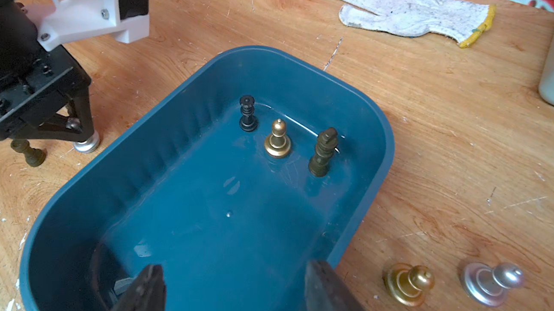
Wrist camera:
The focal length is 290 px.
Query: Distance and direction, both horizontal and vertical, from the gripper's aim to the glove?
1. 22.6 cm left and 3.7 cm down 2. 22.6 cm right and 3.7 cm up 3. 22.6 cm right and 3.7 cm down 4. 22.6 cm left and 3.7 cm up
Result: 2
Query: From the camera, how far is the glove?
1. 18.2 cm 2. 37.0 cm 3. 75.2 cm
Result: 2
